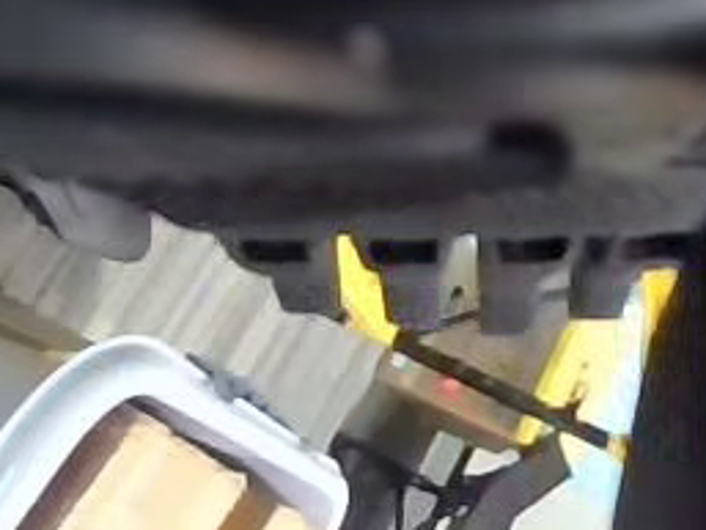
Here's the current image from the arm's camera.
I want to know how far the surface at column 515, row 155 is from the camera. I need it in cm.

approximately 6.1 centimeters

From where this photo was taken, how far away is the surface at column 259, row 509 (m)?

approximately 0.529 meters

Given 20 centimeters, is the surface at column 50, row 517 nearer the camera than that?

no

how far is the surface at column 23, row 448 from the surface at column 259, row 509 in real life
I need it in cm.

approximately 18.7 centimeters

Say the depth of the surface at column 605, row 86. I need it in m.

approximately 0.050 meters

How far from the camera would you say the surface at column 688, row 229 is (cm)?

approximately 7.8 centimeters

